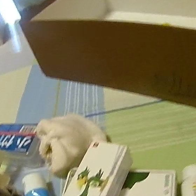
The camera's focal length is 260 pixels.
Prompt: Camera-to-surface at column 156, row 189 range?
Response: 232 millimetres

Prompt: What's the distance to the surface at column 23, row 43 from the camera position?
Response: 605 millimetres

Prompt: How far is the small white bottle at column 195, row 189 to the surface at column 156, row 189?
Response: 38 millimetres

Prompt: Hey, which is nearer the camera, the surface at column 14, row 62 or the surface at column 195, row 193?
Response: The surface at column 195, row 193

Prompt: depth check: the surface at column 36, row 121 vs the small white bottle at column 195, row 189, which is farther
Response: The surface at column 36, row 121

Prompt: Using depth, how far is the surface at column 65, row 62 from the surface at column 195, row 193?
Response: 277 millimetres

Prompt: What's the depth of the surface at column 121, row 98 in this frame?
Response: 381 millimetres

